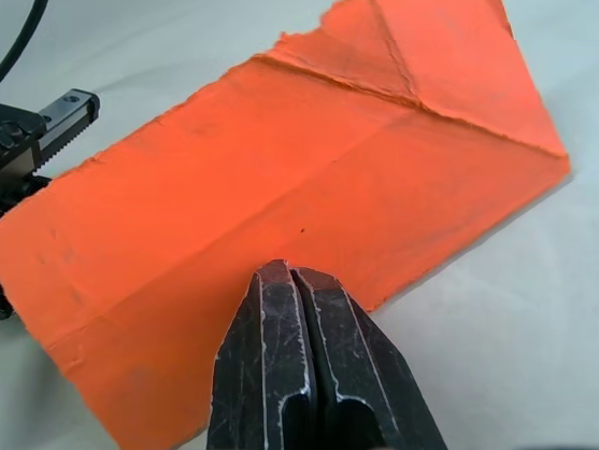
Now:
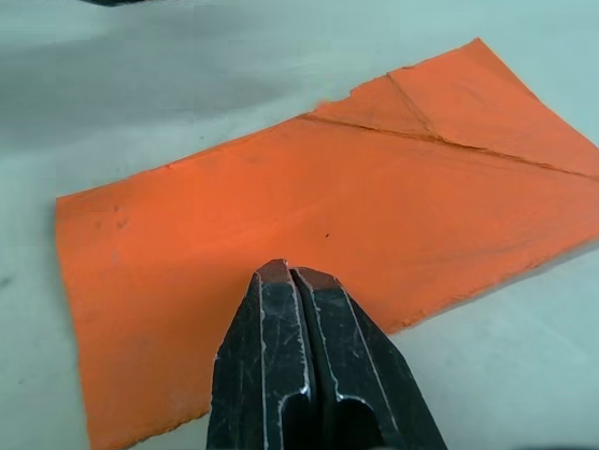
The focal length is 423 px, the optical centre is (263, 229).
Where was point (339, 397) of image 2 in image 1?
on the gripper
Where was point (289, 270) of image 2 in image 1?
on the gripper
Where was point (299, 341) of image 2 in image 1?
on the gripper
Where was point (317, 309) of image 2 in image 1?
on the gripper
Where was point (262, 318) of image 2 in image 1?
on the gripper
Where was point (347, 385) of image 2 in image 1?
on the gripper
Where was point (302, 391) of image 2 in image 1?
on the gripper
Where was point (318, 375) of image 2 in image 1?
on the gripper
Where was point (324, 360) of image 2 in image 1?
on the gripper
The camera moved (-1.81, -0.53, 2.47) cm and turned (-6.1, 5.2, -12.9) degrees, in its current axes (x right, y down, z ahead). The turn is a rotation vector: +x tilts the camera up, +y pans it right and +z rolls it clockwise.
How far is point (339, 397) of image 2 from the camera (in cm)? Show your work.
Match in image 1: it moves with the camera, so can't triangulate
Estimated depth ≈ 5.8 cm
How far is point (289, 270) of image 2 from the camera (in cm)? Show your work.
Match in image 1: it moves with the camera, so can't triangulate
Estimated depth ≈ 9.3 cm
